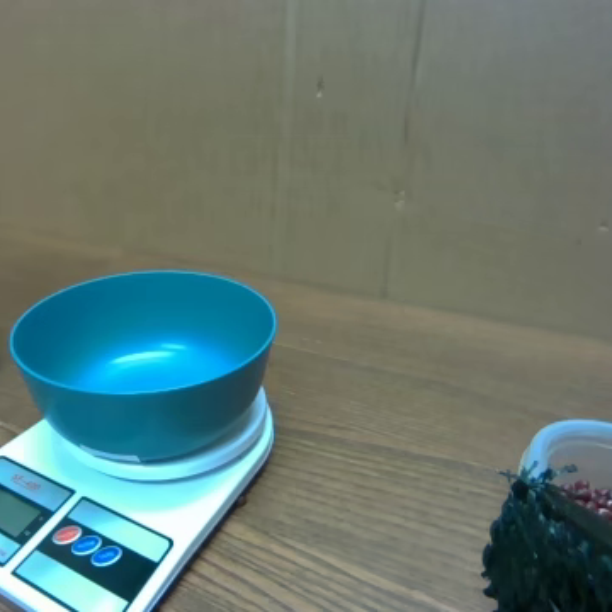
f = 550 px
Prompt: Swinging the camera to the left, is the blue bowl @ (141, 347) lost from view earlier or later than the middle of the current shot? Return JSON.
Response: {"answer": "later"}

Prompt: Suppose someone pokes the blue bowl @ (141, 347) so it slides left in the picture; does it go away from the centre or toward the centre of the frame? Return JSON.
Response: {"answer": "away from the centre"}

